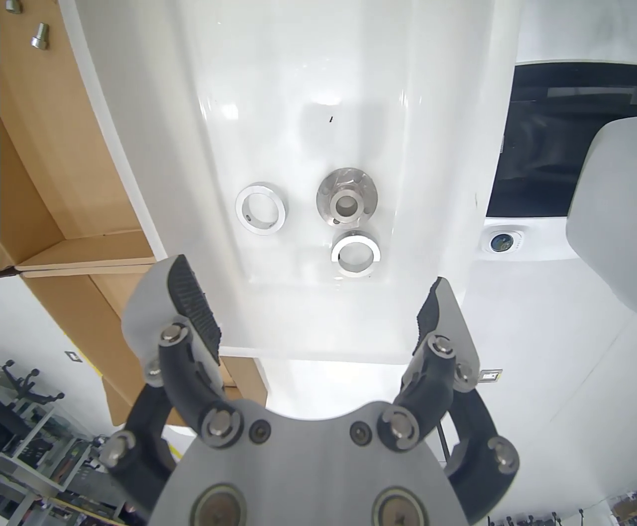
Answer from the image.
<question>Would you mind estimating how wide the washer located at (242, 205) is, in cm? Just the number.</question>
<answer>4.8</answer>
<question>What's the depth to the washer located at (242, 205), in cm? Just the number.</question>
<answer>22.7</answer>
